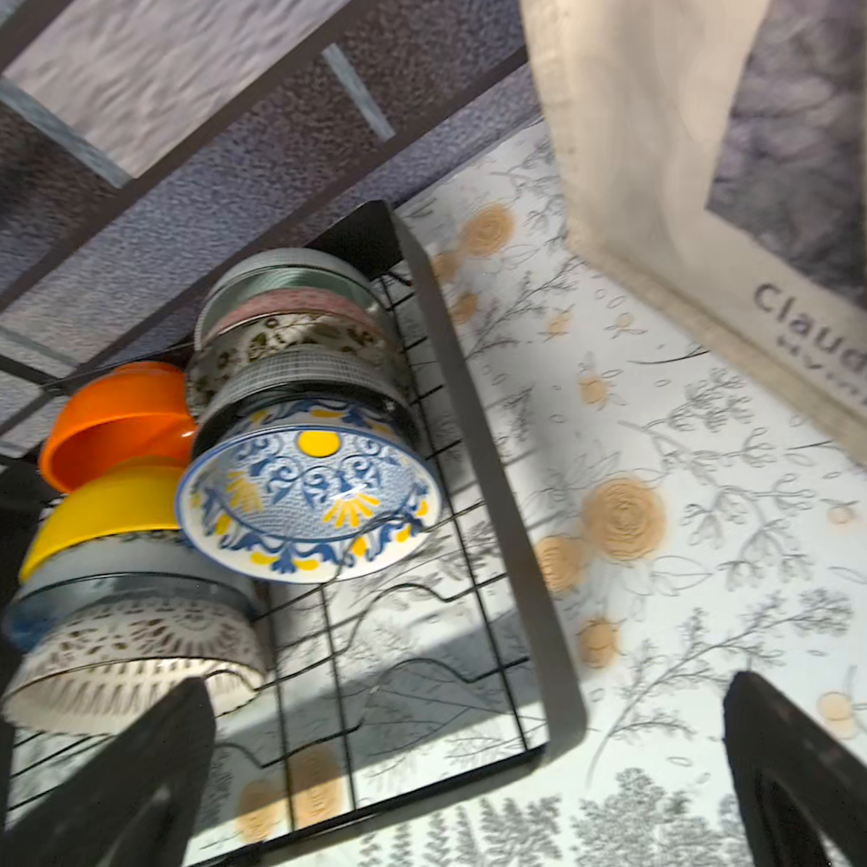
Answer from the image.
**Question:** what sideways move puts the gripper in line with the bowl at (x=127, y=416)? A rough figure will do.
**Answer:** Best guess: 20 cm left.

**Question:** Along the approach axis only, how far from the fingertips to the bowl at (x=127, y=416)? A rough figure will do.
**Answer:** 20 cm or so.

